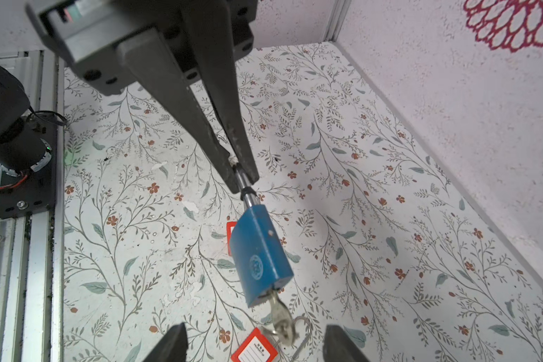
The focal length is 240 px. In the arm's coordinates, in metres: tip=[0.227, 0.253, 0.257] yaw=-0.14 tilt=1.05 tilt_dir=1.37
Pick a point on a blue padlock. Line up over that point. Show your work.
Blue padlock: at (259, 257)
Going straight down, the gripper lands at: (233, 357)
Error right in the picture ~ 0.002 m
Error up in the picture ~ 0.029 m
Picture right, in the arm's axes = (cos(yaw), sin(yaw)) = (cos(-0.14), sin(-0.14)) = (0.990, -0.140)
Picture up, in the arm's axes = (-sin(yaw), cos(yaw)) = (0.140, 0.990)
Move = error right * picture right + error up * picture up = 0.002 * (0.990, -0.140) + 0.029 * (0.140, 0.990) = (0.006, 0.028) m
Target = tip + move = (0.227, 0.253) + (0.006, 0.028) = (0.233, 0.281) m
Length of the move = sqrt(0.006**2 + 0.028**2) = 0.029 m
Lined up before moving (within 0.02 m)? 0.029 >= 0.02, so no
